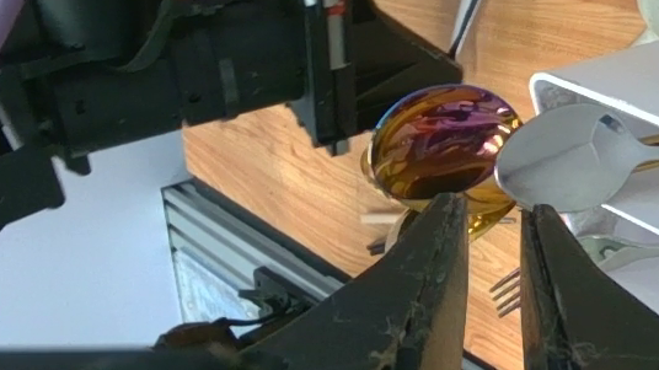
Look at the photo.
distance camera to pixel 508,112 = 25cm
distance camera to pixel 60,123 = 34cm
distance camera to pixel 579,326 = 8cm
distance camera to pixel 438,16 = 48cm
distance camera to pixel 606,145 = 25cm
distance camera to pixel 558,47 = 40cm
